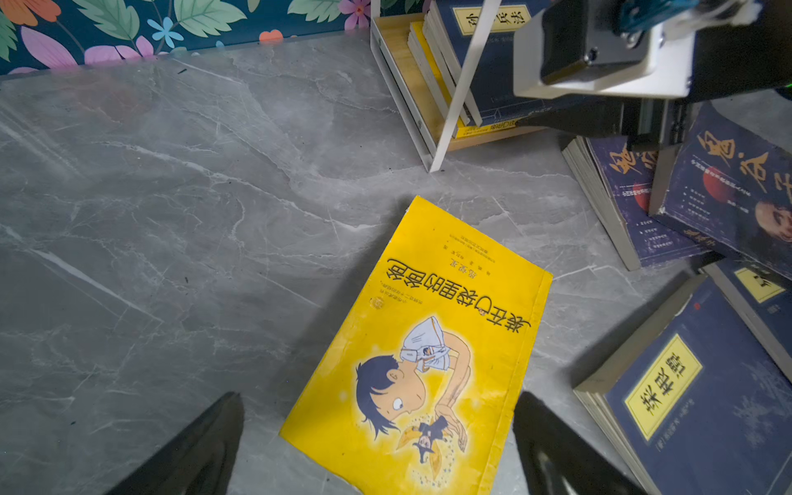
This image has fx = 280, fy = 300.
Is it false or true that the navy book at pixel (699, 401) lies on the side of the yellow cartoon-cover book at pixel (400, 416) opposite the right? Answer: false
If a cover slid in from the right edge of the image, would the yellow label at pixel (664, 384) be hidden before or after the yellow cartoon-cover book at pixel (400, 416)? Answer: before
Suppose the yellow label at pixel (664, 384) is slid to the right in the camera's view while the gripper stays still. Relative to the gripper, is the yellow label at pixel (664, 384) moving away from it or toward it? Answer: away from it
